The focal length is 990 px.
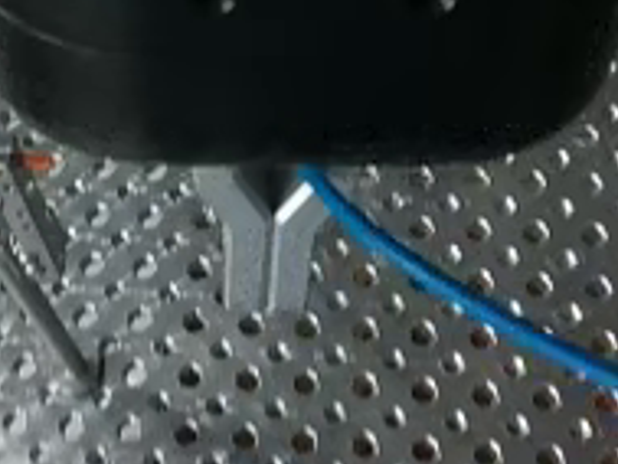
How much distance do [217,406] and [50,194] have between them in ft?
0.339

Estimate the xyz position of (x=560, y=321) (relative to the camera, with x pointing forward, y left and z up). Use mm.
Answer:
(359, -86, -31)

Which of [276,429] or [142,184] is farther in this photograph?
[142,184]

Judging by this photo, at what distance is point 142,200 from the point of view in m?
0.370

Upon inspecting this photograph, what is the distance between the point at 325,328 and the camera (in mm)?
354

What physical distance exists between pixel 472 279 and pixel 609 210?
56mm

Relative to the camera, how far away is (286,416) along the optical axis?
34.1 cm

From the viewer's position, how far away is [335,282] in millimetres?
360

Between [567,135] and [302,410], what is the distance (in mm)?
145

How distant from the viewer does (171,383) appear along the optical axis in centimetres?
34.4

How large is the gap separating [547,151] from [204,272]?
0.136 meters

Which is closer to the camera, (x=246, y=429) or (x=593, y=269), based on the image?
(x=246, y=429)

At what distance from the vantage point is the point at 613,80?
397 millimetres

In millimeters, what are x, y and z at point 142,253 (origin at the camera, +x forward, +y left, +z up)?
(362, 61, -8)

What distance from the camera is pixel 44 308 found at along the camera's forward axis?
0.280m

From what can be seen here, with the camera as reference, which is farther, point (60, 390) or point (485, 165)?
point (485, 165)

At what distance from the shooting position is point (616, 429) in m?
0.344

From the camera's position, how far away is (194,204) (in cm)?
37.0

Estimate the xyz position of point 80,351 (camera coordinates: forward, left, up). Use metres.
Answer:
(0.330, 0.077, -0.040)

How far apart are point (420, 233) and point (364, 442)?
0.264 ft

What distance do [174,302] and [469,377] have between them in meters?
0.105
